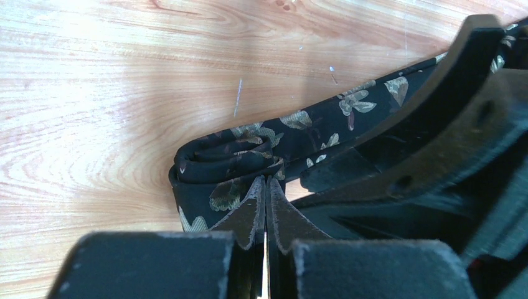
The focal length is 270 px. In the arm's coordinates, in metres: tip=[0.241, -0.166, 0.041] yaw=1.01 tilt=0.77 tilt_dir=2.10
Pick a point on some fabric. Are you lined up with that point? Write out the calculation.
Fabric: pixel (276, 146)
Where the gripper would land if lowered straight down: (245, 167)
Error right in the picture ≈ 0.015 m
Error up in the picture ≈ 0.015 m
Picture right, in the arm's axes = (cos(yaw), sin(yaw)) = (cos(1.01), sin(1.01)) = (0.532, 0.847)
Picture up, in the arm's axes = (-sin(yaw), cos(yaw)) = (-0.847, 0.532)
Move = error right × picture right + error up × picture up = 0.015 × (0.532, 0.847) + 0.015 × (-0.847, 0.532) = (-0.005, 0.021) m
Goal = tip + move = (0.241, -0.166) + (-0.005, 0.021) = (0.236, -0.145) m
Length of the move = √((-0.005)² + 0.021²) = 0.022 m
Lined up (within 0.02 m)? 0.022 ≥ 0.02, so no
